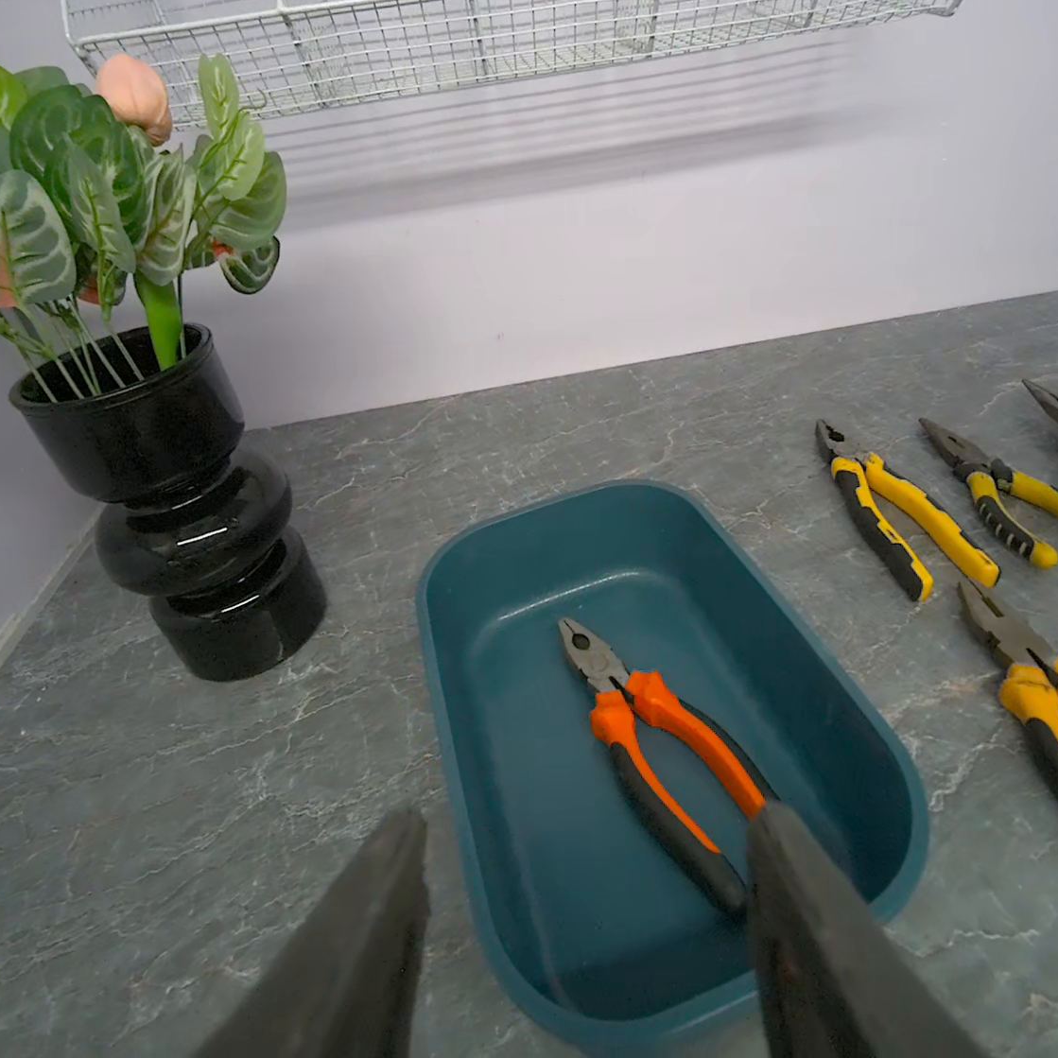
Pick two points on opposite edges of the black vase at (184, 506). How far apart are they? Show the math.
True size ~ 17.4 cm
Edges: (121, 388), (269, 667)
Apparent size = sqrt((269 - 121)**2 + (667 - 388)**2) = 316 px
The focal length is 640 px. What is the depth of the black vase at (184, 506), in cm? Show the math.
Distance = focal length * true size / apparent size = 640 * 17.4 / 316 = 35.2 cm
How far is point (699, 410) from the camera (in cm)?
57.1
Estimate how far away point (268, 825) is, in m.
0.318
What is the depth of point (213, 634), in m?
0.374
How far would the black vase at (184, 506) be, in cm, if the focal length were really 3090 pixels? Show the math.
Distance = focal length * true size / apparent size = 3090 * 17.4 / 316 = 170.1 cm
